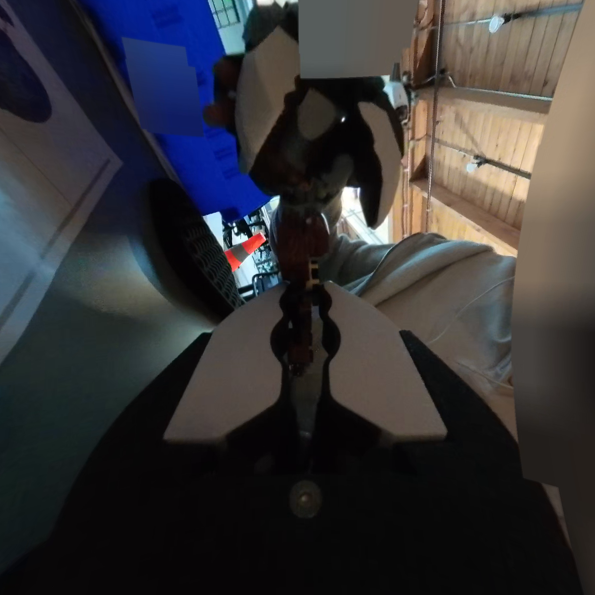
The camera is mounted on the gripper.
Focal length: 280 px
<question>Depth estimate for the thin brown brick assembly @ (299,244), please. Roughly is fine.</question>
<answer>~11 cm</answer>
<question>Looking at this photo, what's the depth of the point at (158,526)? Roughly is fine.</question>
<answer>~5 cm</answer>
<question>Is the point at (486,149) further back in the scene than the point at (493,286)? (Y/N)</question>
<answer>Y</answer>
<question>Depth reading at the point at (423,235)? Roughly is fine.</question>
<answer>~38 cm</answer>
<question>Please tell me the depth of the point at (498,364) as seen from the camera. Roughly is fine.</question>
<answer>~26 cm</answer>
<question>does the point at (80,15) exceed 60 cm in distance from the camera
(Y/N)</question>
<answer>N</answer>
<question>distance from camera to the point at (484,75)? Roughly is fine.</question>
<answer>~284 cm</answer>
